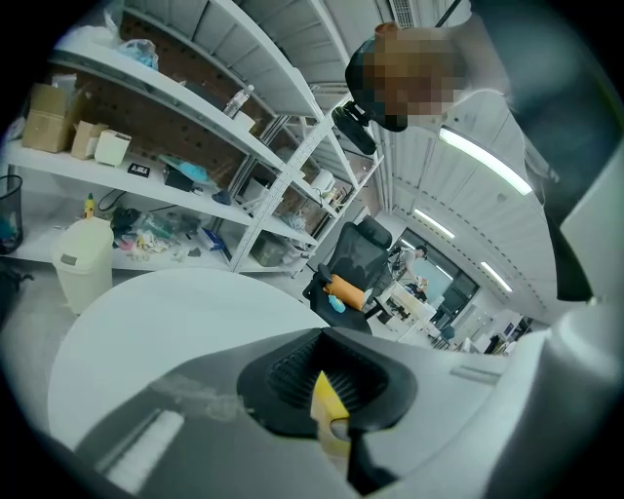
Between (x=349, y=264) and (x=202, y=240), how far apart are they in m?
1.19

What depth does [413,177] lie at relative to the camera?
2598 mm

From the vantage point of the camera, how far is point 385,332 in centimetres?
223.1

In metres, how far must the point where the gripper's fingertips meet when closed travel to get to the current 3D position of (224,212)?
0.88

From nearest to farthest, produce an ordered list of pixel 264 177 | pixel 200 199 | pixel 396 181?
pixel 200 199 → pixel 264 177 → pixel 396 181

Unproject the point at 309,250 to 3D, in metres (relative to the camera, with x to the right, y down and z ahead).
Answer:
(-0.075, -0.008, 1.816)

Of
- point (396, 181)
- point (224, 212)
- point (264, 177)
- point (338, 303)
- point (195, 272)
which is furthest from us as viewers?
point (396, 181)

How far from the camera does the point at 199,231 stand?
0.99 meters

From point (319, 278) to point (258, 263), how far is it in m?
0.68

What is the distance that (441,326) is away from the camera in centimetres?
365.0

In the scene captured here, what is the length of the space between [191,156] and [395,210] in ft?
16.63

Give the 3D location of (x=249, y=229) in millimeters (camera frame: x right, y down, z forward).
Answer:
(-450, -150, 939)

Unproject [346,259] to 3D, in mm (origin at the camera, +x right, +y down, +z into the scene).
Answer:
(249, 65, 1164)

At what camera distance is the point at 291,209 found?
1975 mm

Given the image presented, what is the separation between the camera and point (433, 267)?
4.00 m

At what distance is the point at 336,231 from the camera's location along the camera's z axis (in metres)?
2.47

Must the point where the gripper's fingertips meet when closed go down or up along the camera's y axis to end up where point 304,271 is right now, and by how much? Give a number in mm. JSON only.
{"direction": "down", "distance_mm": 268}

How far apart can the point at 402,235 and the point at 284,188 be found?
4.65m

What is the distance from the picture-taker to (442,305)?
12.189ft

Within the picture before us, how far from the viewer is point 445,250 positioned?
379.6 centimetres

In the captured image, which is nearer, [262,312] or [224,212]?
[262,312]

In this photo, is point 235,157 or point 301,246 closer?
point 235,157

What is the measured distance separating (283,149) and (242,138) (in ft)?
2.59

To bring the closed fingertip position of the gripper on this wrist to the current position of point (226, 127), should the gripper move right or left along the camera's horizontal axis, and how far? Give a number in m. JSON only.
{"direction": "left", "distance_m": 0.401}

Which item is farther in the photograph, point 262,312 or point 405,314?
point 405,314

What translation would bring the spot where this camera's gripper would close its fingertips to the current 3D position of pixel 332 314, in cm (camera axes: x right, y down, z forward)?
(9.6, 32.3, 72.8)

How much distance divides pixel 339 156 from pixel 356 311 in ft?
4.13
